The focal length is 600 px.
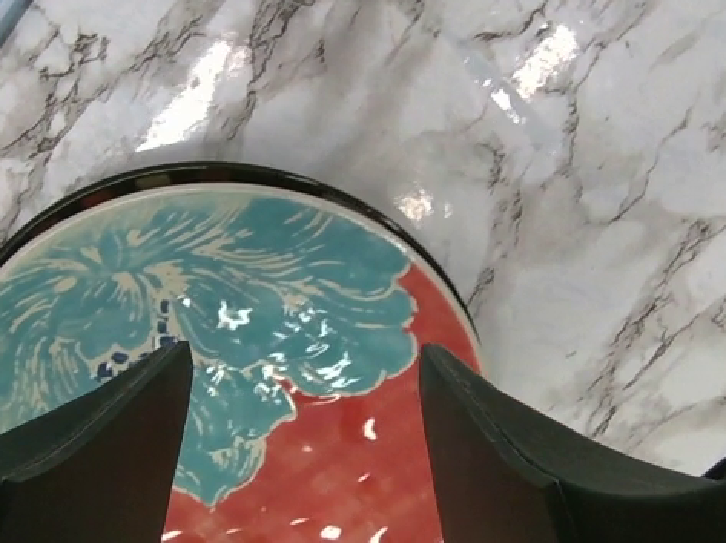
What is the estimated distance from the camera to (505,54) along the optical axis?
0.235m

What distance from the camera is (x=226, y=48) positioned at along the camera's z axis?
0.222 metres

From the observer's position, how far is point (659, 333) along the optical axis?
287mm

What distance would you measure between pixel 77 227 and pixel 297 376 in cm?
10.4

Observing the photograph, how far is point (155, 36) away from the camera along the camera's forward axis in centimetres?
21.8

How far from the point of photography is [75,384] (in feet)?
0.782

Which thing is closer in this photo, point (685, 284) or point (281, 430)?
point (281, 430)

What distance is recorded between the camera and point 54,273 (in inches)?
8.30

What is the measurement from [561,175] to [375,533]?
0.585 ft

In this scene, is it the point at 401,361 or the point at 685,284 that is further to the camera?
the point at 685,284

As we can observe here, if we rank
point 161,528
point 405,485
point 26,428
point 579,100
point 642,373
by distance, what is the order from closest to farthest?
point 26,428, point 161,528, point 579,100, point 405,485, point 642,373

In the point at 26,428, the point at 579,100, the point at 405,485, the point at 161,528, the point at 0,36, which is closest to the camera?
the point at 26,428

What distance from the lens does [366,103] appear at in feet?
0.771

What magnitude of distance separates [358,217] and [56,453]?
14.7 cm

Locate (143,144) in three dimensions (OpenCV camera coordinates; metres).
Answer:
(-0.086, -0.049, 0.231)

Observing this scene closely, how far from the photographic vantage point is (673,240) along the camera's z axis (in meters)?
0.271

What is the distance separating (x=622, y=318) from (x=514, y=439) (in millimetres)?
218

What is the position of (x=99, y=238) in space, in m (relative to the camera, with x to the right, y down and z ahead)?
(-0.093, -0.012, 0.207)

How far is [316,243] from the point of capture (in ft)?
0.725

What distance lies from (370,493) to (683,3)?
237 mm

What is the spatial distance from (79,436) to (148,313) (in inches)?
6.00

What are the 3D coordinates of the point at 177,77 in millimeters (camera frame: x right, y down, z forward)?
(-70, -73, 224)

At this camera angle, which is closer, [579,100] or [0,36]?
[0,36]
